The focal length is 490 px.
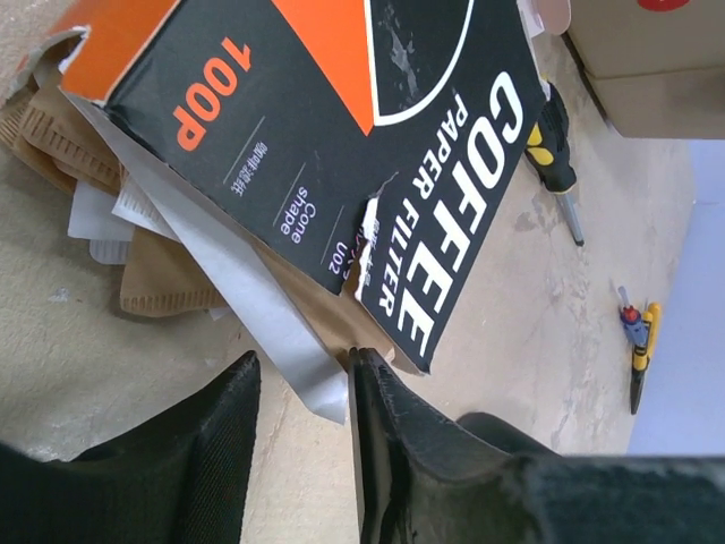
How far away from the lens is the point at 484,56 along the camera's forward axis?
16.8 cm

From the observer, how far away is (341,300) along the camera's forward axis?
0.128 meters

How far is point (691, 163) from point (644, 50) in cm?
55.1

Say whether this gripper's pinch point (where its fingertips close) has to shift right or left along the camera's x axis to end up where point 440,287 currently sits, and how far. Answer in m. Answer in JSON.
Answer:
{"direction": "right", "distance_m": 0.042}

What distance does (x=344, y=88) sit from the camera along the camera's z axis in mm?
120

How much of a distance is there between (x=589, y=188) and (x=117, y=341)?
40.2 centimetres

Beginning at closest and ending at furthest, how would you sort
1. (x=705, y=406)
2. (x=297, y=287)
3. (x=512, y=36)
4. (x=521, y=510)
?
(x=521, y=510)
(x=297, y=287)
(x=512, y=36)
(x=705, y=406)

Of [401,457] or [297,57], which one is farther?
[297,57]

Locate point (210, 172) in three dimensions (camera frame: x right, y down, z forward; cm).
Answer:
(-3.0, -2.0, 9.5)

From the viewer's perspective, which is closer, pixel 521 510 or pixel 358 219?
pixel 521 510

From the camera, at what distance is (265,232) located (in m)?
0.107

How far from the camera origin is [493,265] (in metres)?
0.312

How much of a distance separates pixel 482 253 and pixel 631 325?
1.248ft

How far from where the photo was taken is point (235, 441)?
8.8 cm

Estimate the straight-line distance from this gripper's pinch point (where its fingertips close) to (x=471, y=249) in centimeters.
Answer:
7.4

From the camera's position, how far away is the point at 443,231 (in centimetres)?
16.7

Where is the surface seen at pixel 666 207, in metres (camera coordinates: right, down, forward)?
(0.412, -0.087, 0.677)

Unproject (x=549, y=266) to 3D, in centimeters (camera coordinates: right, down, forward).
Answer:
(14.5, -0.4, 38.6)

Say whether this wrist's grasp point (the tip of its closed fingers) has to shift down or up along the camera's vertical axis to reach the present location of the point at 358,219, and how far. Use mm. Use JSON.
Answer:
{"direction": "up", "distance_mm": 40}

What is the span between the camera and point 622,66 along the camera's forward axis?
337 millimetres

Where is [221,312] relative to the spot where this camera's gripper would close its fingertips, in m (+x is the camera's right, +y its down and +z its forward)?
(-0.032, -0.012, 0.015)

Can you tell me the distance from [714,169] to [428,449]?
894 mm

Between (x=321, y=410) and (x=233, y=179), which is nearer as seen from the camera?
(x=233, y=179)

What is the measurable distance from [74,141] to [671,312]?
930 millimetres

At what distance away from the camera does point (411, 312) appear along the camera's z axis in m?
0.157

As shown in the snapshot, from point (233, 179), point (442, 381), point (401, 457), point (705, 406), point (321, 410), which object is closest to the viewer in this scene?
point (401, 457)

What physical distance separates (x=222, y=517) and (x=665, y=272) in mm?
814
